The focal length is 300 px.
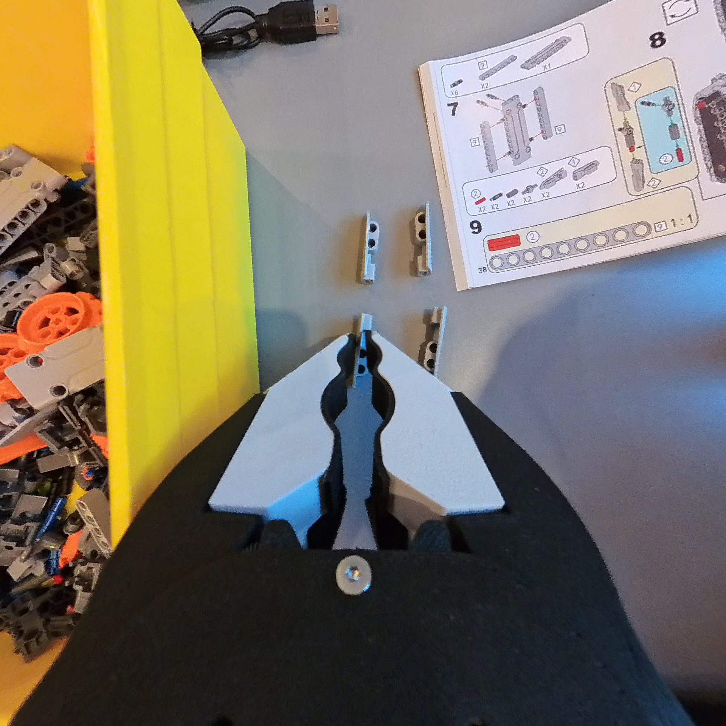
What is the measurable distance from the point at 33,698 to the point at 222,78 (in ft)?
0.838

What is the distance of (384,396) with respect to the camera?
0.100 m

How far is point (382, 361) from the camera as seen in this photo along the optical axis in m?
0.111

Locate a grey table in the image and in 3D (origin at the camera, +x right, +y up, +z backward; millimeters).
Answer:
[589,432], at (113, -35, -152)

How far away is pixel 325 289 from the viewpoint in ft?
0.553

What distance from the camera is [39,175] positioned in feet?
0.526

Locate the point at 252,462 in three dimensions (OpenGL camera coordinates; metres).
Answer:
(-0.027, -0.024, -0.074)

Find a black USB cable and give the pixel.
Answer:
(267, 31)

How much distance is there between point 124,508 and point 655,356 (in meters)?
0.216

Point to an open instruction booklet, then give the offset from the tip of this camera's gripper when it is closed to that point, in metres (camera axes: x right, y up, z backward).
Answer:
[570,157], offset (0.105, 0.089, -0.001)

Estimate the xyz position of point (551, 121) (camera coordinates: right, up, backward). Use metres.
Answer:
(0.096, 0.123, -0.155)

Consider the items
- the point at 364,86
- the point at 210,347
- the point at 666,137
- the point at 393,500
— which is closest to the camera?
the point at 393,500

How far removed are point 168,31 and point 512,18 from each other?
0.173 meters

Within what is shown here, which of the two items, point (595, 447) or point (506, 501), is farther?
point (595, 447)

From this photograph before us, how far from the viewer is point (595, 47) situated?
151mm

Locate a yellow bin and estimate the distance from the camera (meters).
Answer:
(172, 235), 0.095 meters

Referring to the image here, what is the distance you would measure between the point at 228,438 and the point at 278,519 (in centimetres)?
2.7

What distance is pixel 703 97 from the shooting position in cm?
13.8

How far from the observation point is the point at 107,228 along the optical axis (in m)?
0.070

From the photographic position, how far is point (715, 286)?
14.8 cm

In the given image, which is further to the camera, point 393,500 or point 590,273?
point 590,273
